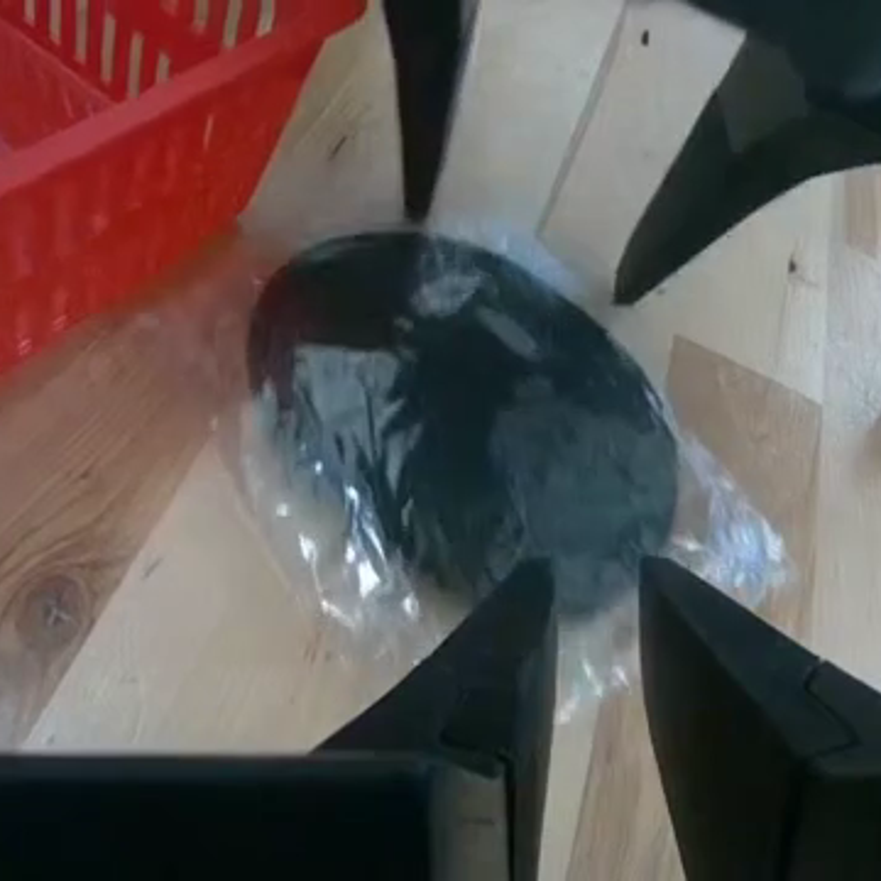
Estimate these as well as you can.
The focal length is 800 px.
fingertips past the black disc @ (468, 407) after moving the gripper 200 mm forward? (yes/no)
yes
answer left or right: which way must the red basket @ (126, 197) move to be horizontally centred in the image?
right
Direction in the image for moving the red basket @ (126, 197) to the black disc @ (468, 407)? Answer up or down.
down
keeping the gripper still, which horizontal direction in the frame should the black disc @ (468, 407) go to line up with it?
right
